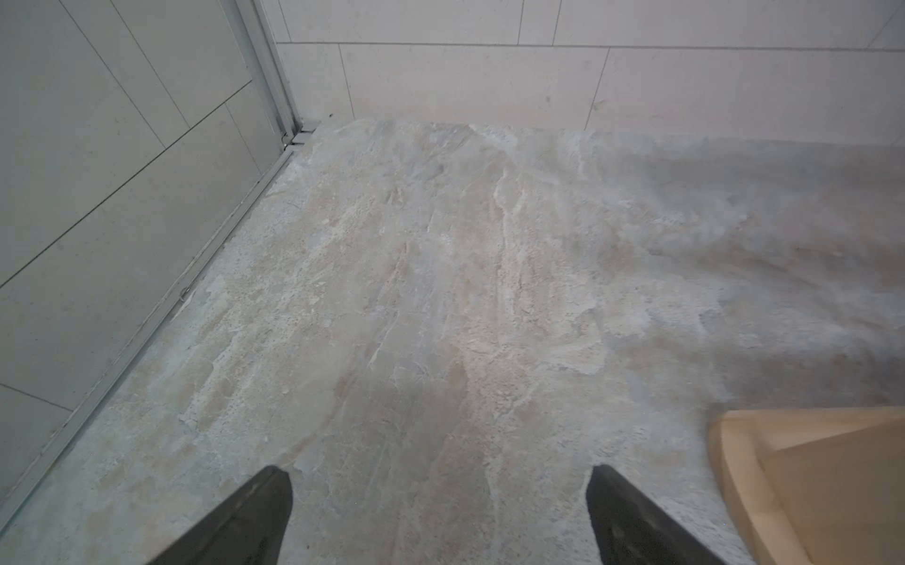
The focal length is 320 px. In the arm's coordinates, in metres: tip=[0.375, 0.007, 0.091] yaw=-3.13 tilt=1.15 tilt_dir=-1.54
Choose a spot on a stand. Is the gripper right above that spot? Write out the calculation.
Stand: pixel (807, 479)
Where the gripper would land: (446, 511)
Gap right in the picture ≈ 0.155 m
Gap up in the picture ≈ 0.007 m
Picture right, in the arm's axes = (cos(yaw), sin(yaw)) = (cos(-3.13), sin(-3.13)) = (-1.000, -0.012)
Picture up, in the arm's axes = (-sin(yaw), cos(yaw)) = (0.012, -1.000)
Move = gap right * picture right + gap up * picture up = 0.155 * (-1.000, -0.012) + 0.007 * (0.012, -1.000) = (-0.155, -0.009) m
Target = tip + move = (0.375, 0.007) + (-0.155, -0.009) = (0.220, -0.002) m
Length of the move = sqrt((-0.155)^2 + (-0.009)^2) = 0.155 m
Lined up (within 0.02 m)? 0.155 >= 0.02, so no
